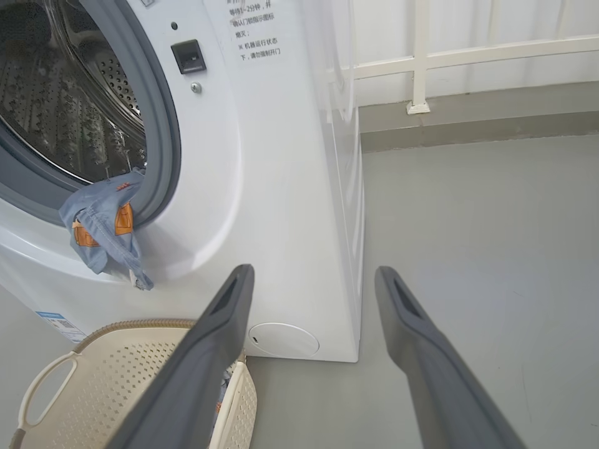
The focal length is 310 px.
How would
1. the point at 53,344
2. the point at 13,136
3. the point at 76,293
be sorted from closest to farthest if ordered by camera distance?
the point at 13,136 < the point at 76,293 < the point at 53,344

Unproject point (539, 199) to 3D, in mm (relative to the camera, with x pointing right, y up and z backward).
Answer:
(538, 55, -662)

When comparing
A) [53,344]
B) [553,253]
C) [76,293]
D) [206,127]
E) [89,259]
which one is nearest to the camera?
[206,127]

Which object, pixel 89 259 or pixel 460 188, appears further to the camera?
pixel 460 188

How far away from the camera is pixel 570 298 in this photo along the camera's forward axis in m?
0.476

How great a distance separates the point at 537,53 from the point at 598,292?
0.749m

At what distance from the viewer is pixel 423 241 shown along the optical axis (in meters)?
0.642

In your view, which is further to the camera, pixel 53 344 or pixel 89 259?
pixel 53 344

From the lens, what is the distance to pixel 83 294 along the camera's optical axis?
1.527 feet

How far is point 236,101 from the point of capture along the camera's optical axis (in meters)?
0.229

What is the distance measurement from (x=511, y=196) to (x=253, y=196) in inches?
26.57

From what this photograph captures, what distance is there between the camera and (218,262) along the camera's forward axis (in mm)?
354

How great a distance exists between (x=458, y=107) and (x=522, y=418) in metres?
0.893

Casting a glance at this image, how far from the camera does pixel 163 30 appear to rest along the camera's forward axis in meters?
0.223

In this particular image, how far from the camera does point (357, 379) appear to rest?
45.9 centimetres

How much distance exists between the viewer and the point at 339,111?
0.313 m

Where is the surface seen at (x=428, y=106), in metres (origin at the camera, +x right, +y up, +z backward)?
(0.435, 0.393, -1.008)

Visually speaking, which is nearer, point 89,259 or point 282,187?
point 282,187

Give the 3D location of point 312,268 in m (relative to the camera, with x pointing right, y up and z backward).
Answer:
(0.015, -0.049, -0.334)

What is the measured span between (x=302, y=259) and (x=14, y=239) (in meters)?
0.417

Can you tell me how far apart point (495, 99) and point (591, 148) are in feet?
1.040

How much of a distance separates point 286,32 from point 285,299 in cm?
28.6

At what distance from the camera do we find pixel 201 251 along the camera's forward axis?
0.364 meters
